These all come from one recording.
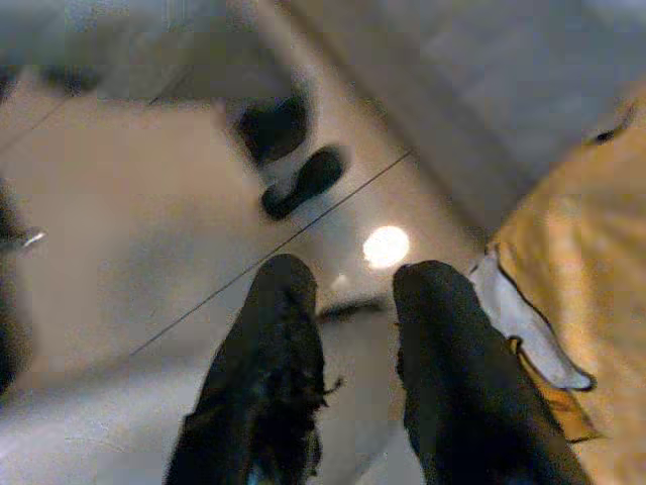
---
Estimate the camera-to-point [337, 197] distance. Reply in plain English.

It's about 739 mm away.

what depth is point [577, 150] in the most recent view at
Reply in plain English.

Depth: 277 mm.

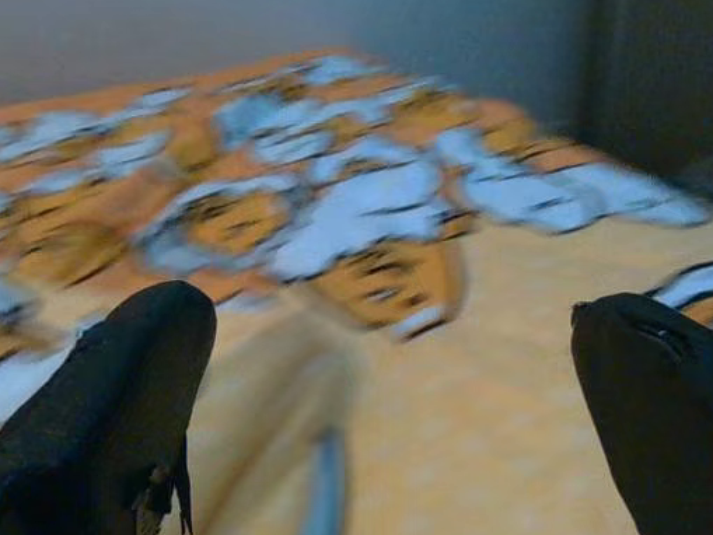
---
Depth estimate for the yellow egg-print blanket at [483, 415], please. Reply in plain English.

I'd say 296 mm.

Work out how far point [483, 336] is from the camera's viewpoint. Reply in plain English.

The depth is 349 mm.

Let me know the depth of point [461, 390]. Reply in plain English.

About 314 mm from the camera.

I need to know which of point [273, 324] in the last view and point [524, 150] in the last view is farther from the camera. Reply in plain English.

The farther one is point [524, 150] in the last view.

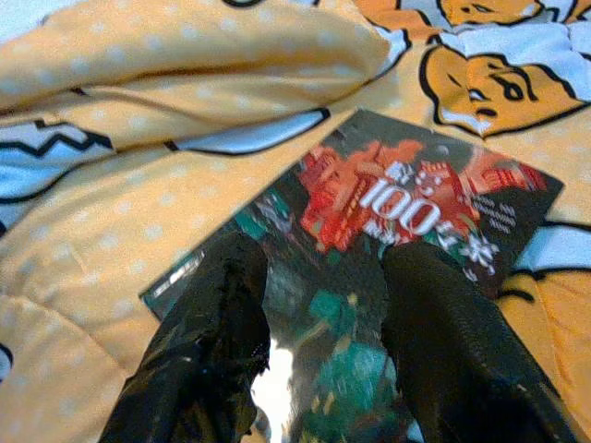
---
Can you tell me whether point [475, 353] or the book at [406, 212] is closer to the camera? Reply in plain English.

I'd say point [475, 353].

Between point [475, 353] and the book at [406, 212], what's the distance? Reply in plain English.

That's roughly 157 mm.

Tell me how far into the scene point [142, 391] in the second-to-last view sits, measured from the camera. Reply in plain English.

It's 70 mm away.

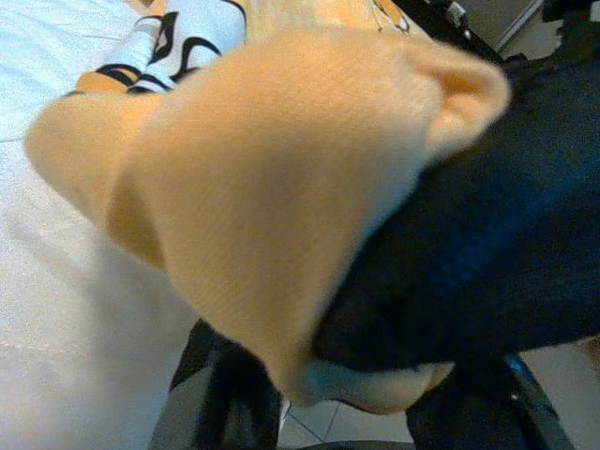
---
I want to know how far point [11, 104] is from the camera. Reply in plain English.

The depth is 190 mm.

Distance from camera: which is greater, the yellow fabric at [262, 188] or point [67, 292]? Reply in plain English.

Point [67, 292] lies farther out.

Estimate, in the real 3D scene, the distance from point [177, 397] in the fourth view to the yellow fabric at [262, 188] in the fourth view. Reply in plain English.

37 mm

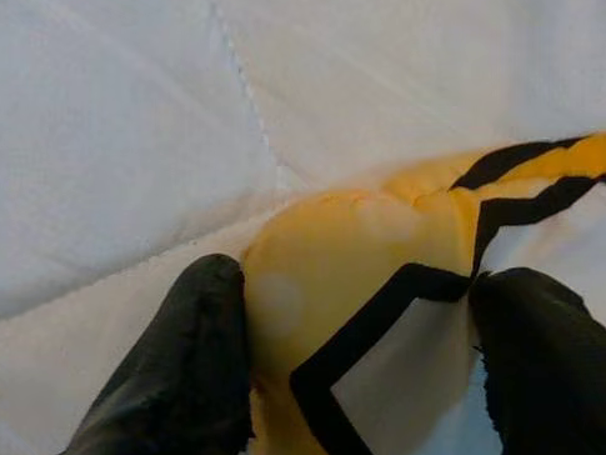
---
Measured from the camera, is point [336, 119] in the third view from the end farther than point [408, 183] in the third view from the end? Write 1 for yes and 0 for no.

1

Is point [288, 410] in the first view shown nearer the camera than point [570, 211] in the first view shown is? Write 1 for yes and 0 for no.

1

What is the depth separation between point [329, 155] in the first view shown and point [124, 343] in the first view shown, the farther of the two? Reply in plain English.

The gap is 116 mm.

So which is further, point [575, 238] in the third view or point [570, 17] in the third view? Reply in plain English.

The farther one is point [570, 17] in the third view.

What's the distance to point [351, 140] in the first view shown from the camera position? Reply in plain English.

I'd say 743 mm.

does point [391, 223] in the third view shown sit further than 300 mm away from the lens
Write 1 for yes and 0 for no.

0

